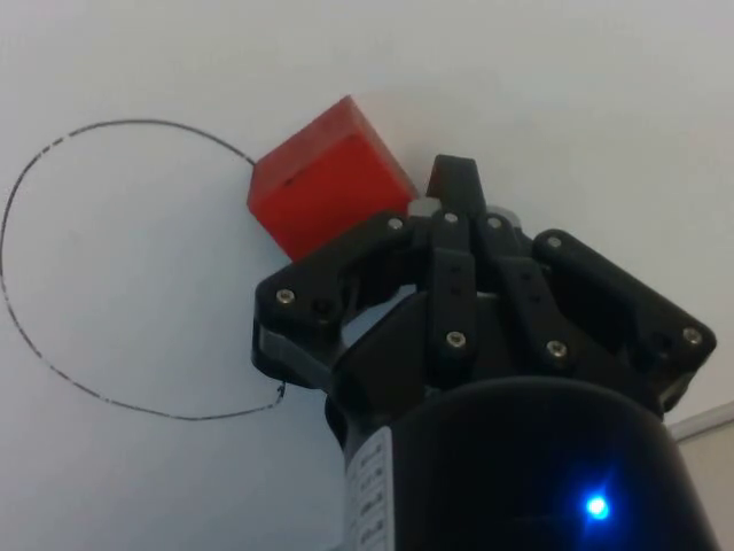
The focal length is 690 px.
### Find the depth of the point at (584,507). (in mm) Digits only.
103

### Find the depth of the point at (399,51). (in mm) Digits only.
269

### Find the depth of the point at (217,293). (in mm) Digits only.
311

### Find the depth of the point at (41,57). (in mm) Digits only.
259

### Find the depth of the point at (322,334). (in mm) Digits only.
158

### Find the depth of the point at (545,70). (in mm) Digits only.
277

